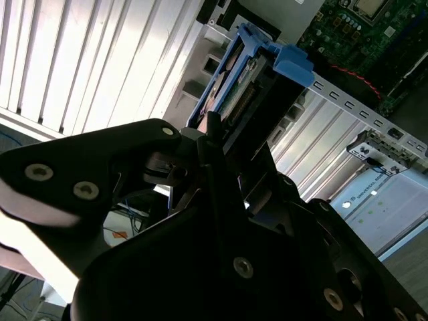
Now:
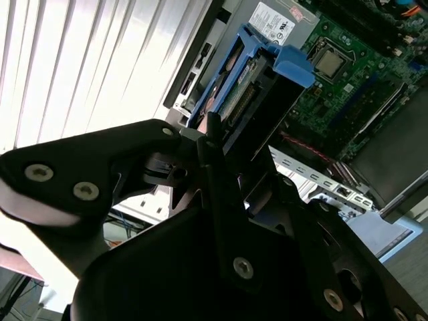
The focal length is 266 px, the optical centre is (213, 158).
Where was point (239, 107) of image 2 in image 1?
moved
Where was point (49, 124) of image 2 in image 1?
[56, 79]
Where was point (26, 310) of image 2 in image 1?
[27, 304]
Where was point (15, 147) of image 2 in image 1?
[19, 107]
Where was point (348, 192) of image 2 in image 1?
[400, 134]
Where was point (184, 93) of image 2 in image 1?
[222, 6]
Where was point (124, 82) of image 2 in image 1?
[140, 28]
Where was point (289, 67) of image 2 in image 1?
moved
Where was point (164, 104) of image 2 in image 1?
[198, 18]
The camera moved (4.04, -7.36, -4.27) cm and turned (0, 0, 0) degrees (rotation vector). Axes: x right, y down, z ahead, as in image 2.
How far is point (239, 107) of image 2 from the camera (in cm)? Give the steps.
Match in image 1: it moved, so can't triangulate
Estimated depth ≈ 13.7 cm
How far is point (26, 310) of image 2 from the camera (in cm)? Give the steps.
Match in image 1: (27, 304)
Lens distortion: small
Corrected for the turn = (27, 304) rotated by (0, 0, 0) degrees = (27, 304)
Shift in y = 304 − 310 = -6 px, too small to triangulate
Estimated depth ≈ 212.4 cm
